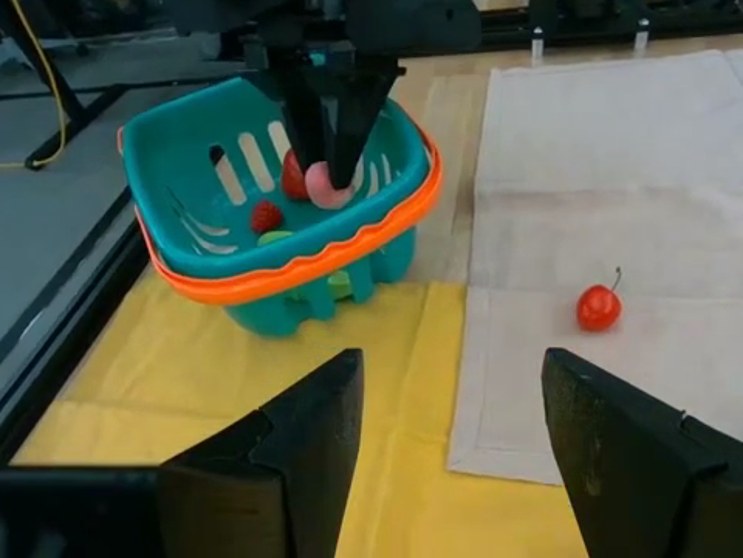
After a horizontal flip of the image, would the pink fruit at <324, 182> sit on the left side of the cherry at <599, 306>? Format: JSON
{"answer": "no"}
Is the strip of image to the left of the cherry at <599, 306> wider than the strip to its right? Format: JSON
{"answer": "yes"}
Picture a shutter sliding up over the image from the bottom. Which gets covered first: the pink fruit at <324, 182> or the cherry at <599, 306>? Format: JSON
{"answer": "the cherry"}
